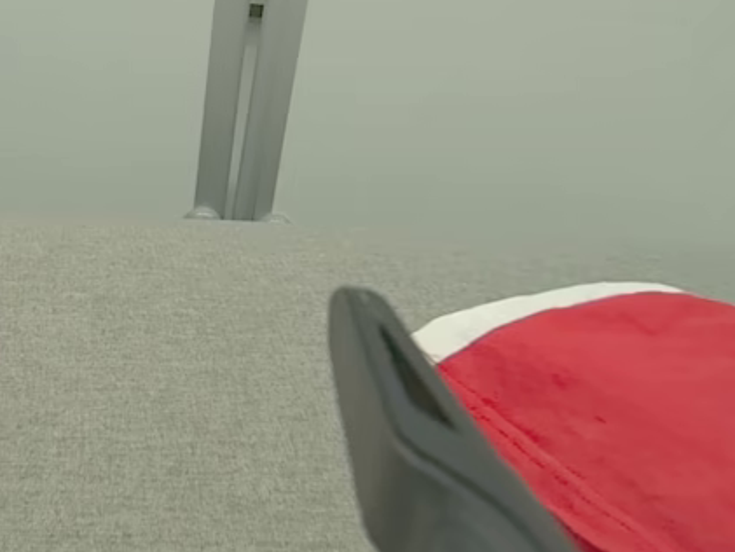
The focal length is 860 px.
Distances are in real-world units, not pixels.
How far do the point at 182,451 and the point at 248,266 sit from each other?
16.3cm

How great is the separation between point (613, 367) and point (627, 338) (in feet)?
0.095

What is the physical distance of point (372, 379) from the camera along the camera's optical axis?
96 mm

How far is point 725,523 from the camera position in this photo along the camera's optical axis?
27.2cm

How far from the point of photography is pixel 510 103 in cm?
88.4

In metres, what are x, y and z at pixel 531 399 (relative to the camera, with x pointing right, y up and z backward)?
(0.056, -0.044, -0.330)

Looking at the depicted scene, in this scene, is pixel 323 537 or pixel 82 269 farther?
pixel 82 269

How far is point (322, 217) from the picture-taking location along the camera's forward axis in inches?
34.74

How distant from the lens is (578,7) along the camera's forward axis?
0.858 meters

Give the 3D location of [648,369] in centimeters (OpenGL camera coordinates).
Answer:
(9.6, -3.3, -33.8)

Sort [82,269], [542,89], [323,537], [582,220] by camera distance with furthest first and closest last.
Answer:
[582,220]
[542,89]
[82,269]
[323,537]

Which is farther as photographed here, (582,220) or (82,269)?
(582,220)

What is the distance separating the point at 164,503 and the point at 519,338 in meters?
0.149

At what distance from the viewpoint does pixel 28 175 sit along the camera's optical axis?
0.770 metres

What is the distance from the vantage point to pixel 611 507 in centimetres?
28.8

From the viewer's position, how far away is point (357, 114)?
838 millimetres

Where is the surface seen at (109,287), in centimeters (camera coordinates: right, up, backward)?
(-12.3, -0.5, -39.8)

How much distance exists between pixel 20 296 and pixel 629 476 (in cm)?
25.7

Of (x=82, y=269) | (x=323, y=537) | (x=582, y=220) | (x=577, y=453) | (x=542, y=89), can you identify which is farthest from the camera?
(x=582, y=220)

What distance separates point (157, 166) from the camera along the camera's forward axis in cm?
81.1

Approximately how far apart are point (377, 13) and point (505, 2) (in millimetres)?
118

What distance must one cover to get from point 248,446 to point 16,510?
0.089 meters
